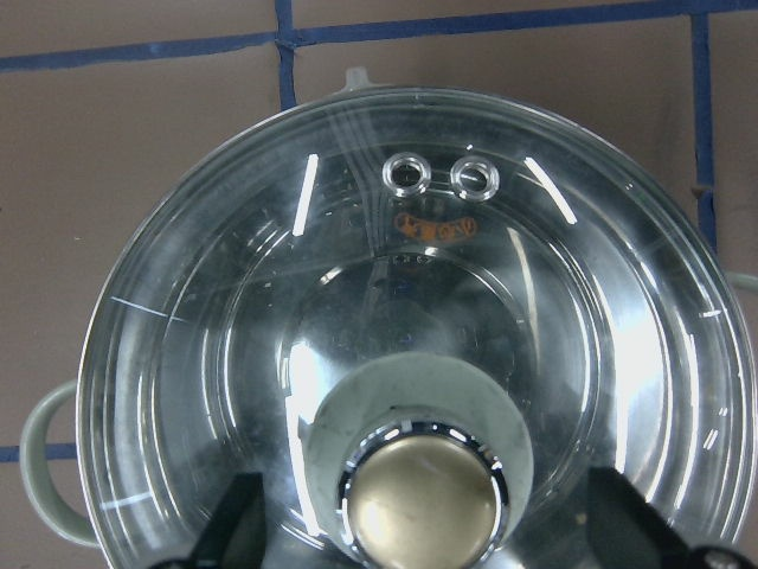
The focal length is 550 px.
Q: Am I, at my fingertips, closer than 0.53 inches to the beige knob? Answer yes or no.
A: No.
